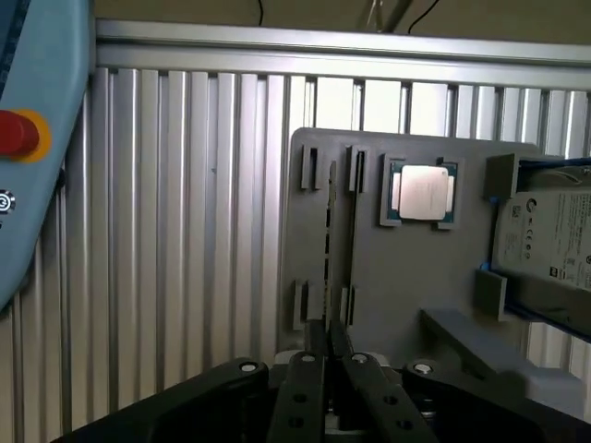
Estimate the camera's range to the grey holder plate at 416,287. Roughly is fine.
31 centimetres.
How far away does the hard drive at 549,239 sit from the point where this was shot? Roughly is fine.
24 centimetres.
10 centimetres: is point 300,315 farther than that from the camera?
Yep.
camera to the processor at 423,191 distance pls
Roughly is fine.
29 centimetres.
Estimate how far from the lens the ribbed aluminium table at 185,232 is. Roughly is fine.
30 centimetres.
